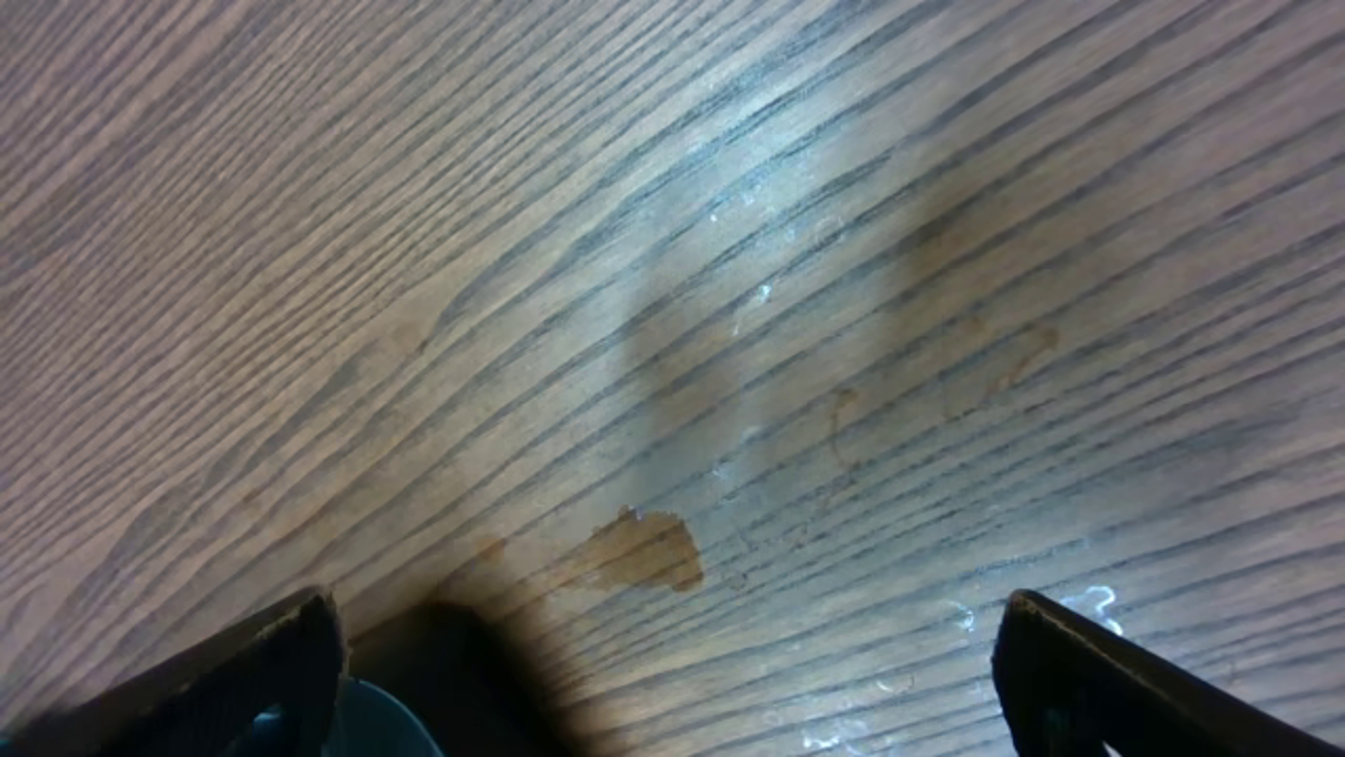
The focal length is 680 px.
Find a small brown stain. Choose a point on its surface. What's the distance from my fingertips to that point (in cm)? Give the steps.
Where the fingertips would meet: at (664, 626), depth ≈ 9.5 cm
Small brown stain: at (644, 551), depth ≈ 18.8 cm
Ahead = object depth - fingertip depth = 18.8 - 9.5 = 9.3 cm
Right of the fingertips ≈ -0.6 cm
Down from the fingertips ≈ 1.4 cm
Distance = √(ahead² + right² + down²) = √(9.3² + (-0.6)² + 1.4²) = 9.4 cm
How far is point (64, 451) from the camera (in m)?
0.236
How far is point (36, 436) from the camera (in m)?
0.237
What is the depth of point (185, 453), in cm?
22.1
